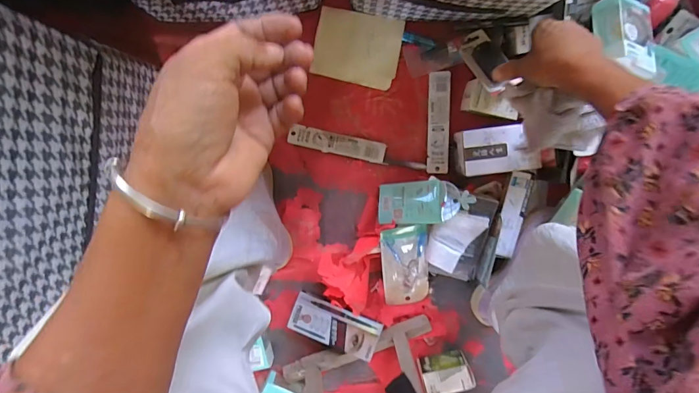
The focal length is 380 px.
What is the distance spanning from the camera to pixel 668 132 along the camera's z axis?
0.257 meters

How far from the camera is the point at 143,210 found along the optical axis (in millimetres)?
177

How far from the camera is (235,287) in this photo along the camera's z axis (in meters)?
0.343

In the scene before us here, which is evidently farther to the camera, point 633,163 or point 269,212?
point 269,212

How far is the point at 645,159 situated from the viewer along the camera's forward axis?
261mm

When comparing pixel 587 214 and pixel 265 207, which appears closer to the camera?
pixel 587 214

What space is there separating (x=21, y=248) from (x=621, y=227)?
22.08 inches

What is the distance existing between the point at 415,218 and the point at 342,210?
0.135 m

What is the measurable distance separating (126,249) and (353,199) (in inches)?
20.00

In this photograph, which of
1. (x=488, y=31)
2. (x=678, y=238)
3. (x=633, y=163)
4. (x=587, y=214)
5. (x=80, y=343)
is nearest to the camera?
(x=80, y=343)

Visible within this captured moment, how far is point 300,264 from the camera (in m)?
0.698

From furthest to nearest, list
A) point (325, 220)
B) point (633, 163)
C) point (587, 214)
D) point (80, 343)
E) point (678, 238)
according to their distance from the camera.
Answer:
point (325, 220) → point (587, 214) → point (633, 163) → point (678, 238) → point (80, 343)

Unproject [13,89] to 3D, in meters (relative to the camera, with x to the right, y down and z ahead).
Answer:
(-0.330, -0.105, 0.374)

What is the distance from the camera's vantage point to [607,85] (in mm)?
317

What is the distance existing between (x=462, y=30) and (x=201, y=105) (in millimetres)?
544

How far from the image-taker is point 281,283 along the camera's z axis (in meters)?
0.703

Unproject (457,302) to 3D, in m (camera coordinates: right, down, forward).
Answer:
(0.200, 0.196, 0.691)

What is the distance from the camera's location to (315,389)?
0.674 m

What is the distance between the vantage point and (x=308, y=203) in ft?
2.219

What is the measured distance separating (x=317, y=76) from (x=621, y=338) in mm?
557

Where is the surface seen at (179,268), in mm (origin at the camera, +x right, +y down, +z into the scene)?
(-89, 38, 197)

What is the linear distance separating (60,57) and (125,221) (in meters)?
0.375
